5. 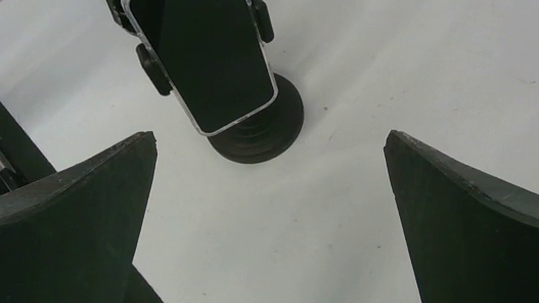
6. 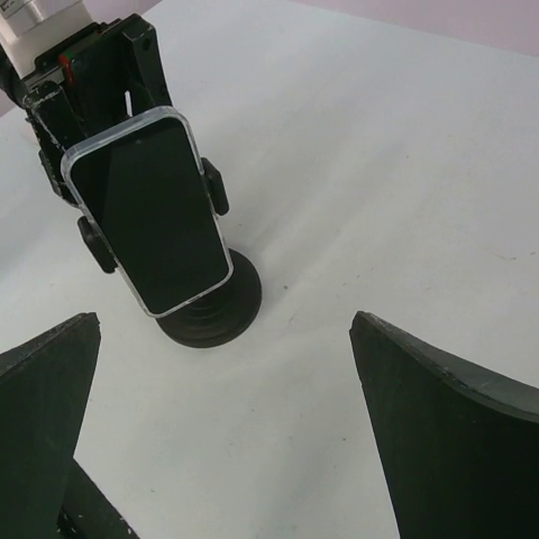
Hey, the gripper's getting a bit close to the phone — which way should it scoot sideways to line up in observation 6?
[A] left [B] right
A
